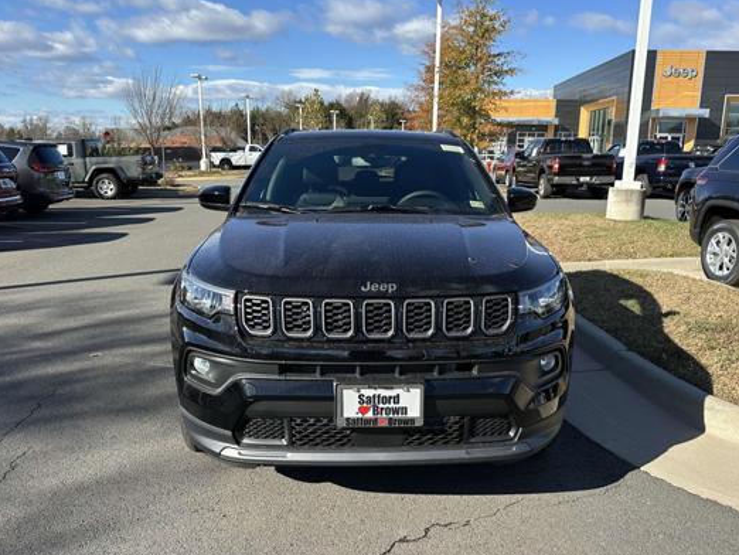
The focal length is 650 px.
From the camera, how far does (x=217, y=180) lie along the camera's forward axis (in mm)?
33934

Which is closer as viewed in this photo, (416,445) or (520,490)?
(416,445)

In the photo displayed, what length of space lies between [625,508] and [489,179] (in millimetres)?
2284

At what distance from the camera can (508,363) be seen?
2716 millimetres

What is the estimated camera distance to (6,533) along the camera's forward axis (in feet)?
9.29

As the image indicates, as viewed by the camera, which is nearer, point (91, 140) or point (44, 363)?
point (44, 363)

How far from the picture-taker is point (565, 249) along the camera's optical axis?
911 centimetres

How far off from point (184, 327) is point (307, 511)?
103 cm

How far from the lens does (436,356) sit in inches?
105

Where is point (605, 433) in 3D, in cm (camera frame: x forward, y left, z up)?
(383, -141, -94)

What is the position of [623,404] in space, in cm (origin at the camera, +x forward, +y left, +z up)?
(425, -169, -84)

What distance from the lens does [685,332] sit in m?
5.17

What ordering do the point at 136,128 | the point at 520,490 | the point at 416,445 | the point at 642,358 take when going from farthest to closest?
the point at 136,128 > the point at 642,358 > the point at 520,490 > the point at 416,445

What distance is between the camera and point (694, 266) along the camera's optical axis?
319 inches

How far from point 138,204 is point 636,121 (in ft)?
47.2

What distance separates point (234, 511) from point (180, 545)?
32 centimetres

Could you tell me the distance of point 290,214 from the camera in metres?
3.78

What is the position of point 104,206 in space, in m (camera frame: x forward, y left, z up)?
(19.14, 7.79, 2.09)

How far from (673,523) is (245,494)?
6.66 ft

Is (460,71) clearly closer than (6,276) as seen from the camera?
No

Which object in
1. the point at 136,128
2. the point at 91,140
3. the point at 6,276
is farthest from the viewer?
the point at 136,128

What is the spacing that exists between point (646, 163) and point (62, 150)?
1853 cm

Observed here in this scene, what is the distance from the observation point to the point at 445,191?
13.7 ft
